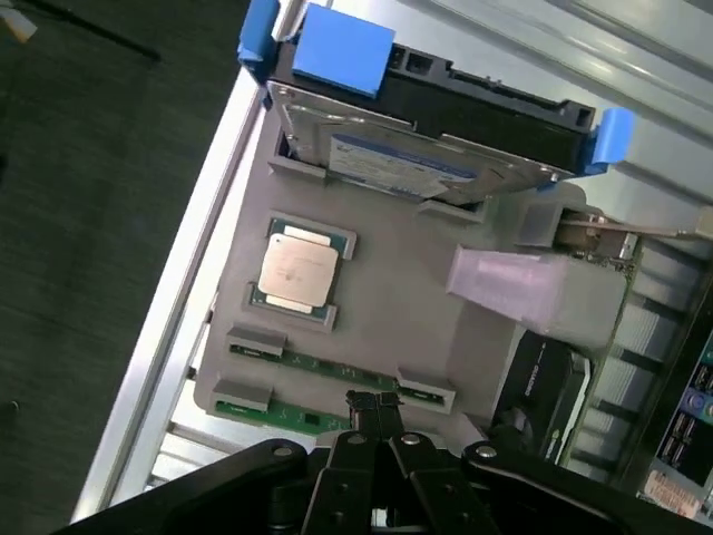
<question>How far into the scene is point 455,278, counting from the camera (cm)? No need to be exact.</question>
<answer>28 cm</answer>
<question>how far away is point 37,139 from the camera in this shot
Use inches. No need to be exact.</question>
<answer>42 in</answer>
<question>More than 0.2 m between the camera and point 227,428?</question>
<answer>yes</answer>
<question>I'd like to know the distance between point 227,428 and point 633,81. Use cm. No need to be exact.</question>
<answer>36 cm</answer>
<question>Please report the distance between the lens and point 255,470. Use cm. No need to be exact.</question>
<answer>9 cm</answer>
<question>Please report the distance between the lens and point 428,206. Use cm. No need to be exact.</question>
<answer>25 cm</answer>
